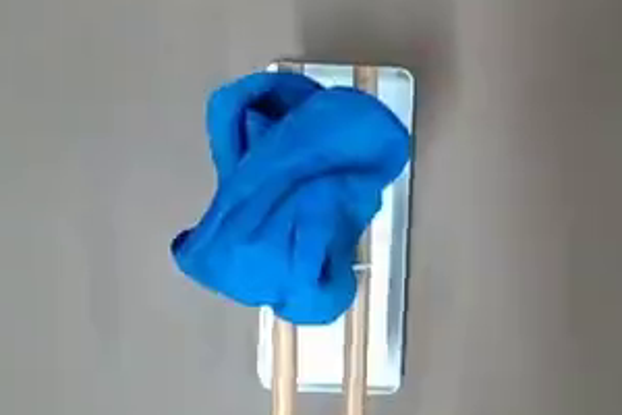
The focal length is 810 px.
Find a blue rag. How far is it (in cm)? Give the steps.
Pixel: (307, 156)
Edges: (241, 302), (324, 87)
Size in pixels = √((324 − 241)² + (302 − 87)²) = 230 px
Physical size ≈ 12.2 cm
Depth = focal length × physical size ÷ size in pixels = 810 × 12.2 ÷ 230 = 43.0 cm
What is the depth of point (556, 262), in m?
0.595
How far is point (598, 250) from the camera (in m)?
0.593
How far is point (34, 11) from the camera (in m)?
0.569
